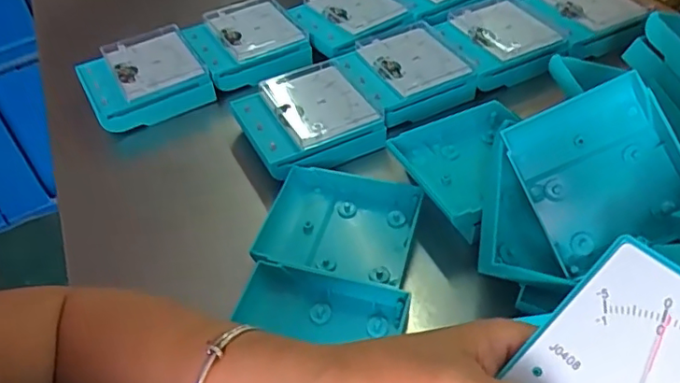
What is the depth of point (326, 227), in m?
0.44
